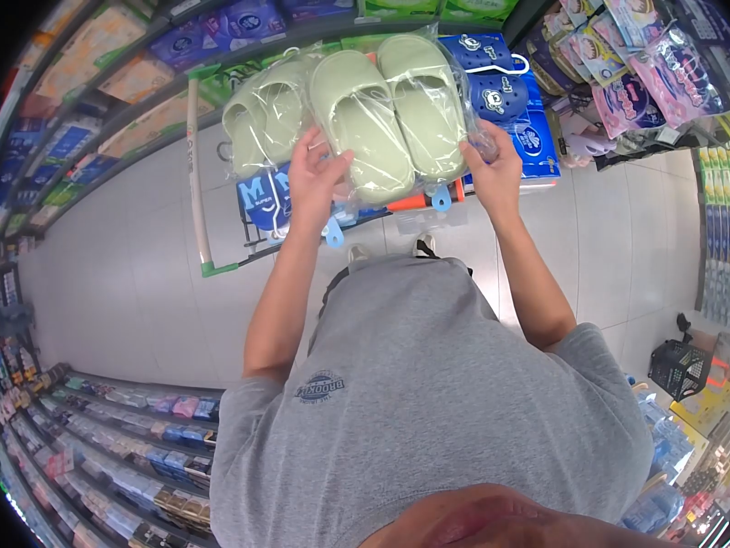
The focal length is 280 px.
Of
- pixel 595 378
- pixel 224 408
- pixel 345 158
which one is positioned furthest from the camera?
pixel 345 158

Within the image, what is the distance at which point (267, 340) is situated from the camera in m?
0.350

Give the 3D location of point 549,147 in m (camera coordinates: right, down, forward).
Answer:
(0.385, -0.276, 0.461)

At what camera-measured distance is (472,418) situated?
0.186 m

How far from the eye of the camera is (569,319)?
32.8 cm

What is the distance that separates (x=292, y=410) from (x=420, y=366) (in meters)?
0.127

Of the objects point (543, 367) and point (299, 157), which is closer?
point (543, 367)

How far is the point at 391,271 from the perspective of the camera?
426mm

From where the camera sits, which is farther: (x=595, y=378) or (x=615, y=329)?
(x=615, y=329)

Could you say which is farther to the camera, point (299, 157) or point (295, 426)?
point (299, 157)

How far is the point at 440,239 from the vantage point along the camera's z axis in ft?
4.670

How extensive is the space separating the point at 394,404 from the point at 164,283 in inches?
73.74

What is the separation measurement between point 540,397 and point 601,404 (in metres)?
0.065

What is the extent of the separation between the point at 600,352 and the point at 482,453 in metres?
0.197

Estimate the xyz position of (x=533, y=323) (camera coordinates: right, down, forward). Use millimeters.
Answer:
(234, 67, 339)

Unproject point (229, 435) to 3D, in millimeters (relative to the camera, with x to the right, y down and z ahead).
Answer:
(-139, 158, 225)

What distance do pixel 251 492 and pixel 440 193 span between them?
1.786ft

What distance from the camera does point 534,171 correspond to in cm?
47.8

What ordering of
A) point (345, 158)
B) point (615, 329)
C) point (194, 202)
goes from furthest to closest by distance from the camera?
point (615, 329), point (194, 202), point (345, 158)

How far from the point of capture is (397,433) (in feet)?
0.616

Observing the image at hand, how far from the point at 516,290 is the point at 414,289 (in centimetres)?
15.1

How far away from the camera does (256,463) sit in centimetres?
18.7

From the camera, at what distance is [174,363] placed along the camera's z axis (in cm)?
163.2
